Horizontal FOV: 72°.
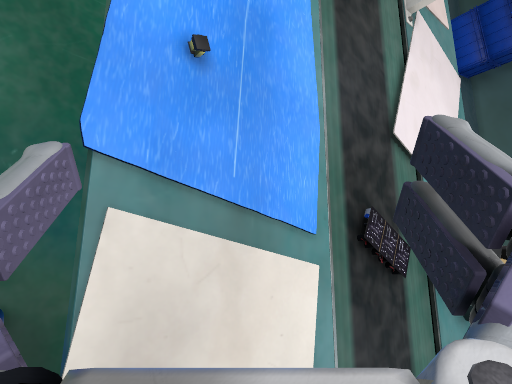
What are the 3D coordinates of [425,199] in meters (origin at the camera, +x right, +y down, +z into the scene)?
(0.059, 0.003, 0.123)

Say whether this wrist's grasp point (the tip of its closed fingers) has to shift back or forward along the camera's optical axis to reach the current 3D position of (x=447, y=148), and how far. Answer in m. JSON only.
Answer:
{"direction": "back", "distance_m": 0.025}

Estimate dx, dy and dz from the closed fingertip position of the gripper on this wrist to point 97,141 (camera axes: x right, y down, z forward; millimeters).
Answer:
(-155, -42, 225)

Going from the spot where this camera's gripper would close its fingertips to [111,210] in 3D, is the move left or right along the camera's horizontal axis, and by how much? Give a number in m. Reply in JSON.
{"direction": "left", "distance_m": 0.140}

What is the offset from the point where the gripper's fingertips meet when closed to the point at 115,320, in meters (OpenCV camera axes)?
(-0.130, 0.131, 0.208)

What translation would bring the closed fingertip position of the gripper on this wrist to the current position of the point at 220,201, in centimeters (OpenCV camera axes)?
(-4.0, 2.1, 31.5)

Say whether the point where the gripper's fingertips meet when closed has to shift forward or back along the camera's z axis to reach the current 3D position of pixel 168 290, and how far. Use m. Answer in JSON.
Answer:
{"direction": "forward", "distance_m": 0.247}

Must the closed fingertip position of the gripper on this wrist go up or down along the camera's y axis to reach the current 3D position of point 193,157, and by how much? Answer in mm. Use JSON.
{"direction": "up", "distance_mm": 33}

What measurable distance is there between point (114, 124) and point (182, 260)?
0.534 ft

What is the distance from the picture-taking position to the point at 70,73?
108.9 centimetres

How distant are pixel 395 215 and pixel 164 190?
11.94 inches

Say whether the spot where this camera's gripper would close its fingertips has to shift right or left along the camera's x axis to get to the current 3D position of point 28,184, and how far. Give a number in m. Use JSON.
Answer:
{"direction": "left", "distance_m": 0.060}

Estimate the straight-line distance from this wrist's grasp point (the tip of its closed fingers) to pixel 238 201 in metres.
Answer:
0.33

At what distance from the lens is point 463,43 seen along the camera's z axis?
3329mm

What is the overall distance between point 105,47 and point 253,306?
0.34m

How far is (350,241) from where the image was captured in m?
0.62

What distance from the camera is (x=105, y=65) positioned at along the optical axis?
0.38 meters

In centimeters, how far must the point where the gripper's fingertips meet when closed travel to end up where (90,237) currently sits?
26.6

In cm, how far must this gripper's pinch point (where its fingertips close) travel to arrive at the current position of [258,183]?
35.5

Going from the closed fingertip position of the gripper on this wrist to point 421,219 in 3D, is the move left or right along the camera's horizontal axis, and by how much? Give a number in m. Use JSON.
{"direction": "right", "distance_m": 0.060}
